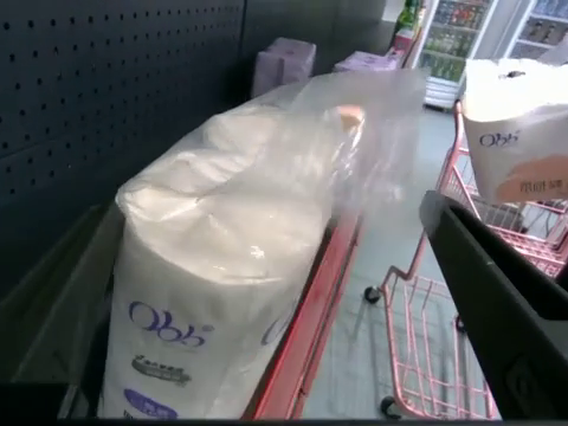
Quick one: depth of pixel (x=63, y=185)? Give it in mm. 414
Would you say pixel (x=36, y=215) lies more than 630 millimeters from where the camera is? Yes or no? No
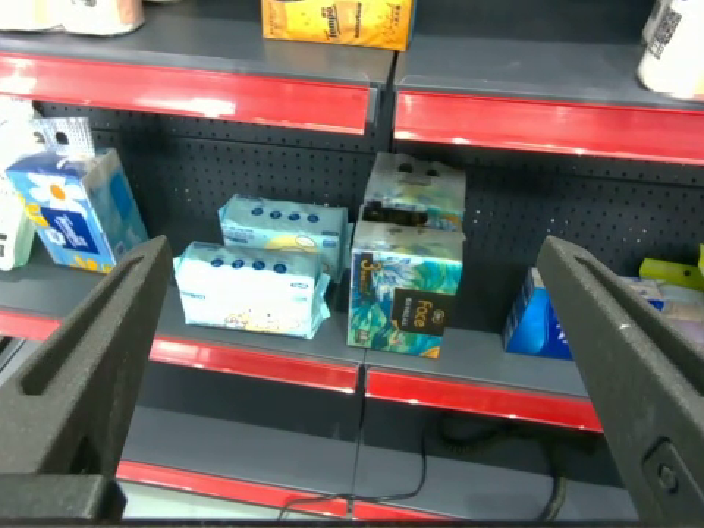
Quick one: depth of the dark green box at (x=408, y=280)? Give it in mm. 604
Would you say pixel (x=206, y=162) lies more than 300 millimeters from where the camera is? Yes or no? Yes
